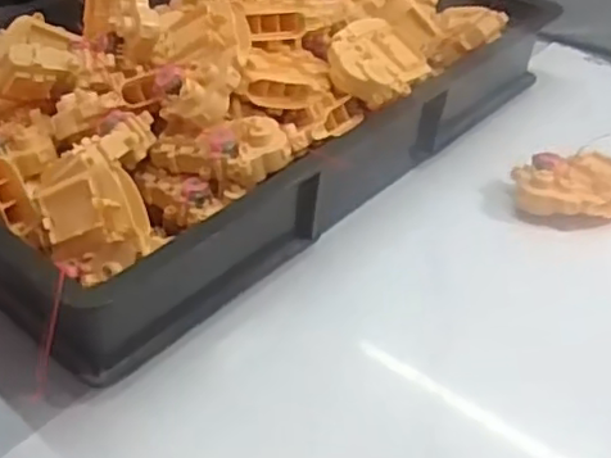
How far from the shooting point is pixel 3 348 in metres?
0.515

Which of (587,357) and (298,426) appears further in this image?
(587,357)

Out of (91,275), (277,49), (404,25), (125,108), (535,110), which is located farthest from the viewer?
(535,110)

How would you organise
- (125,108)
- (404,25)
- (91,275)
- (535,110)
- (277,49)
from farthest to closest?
(535,110) > (404,25) > (277,49) > (125,108) > (91,275)

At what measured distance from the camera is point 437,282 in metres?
0.622

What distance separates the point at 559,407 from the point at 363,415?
12.5 cm

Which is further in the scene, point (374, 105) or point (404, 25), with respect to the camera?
point (404, 25)

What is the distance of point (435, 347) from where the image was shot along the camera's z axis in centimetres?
56.9

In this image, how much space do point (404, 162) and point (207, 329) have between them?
26.3 cm

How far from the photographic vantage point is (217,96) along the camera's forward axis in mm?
545

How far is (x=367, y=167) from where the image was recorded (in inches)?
25.34

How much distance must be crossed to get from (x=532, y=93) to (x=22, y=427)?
60.8 cm

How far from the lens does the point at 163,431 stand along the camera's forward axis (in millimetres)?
485

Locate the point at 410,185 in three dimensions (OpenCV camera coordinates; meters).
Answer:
(0.090, -0.039, 0.704)

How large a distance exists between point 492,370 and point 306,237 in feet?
0.523

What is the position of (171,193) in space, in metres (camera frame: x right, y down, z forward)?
(-0.096, -0.026, 0.554)

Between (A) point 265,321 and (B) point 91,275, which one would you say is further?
(A) point 265,321

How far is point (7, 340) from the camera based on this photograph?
1.712ft

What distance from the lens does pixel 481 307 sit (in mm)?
609

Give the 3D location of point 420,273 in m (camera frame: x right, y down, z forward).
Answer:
(0.087, 0.034, 0.626)

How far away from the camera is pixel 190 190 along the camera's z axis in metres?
0.544

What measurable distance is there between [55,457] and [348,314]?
0.229 metres

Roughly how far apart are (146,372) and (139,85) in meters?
0.215
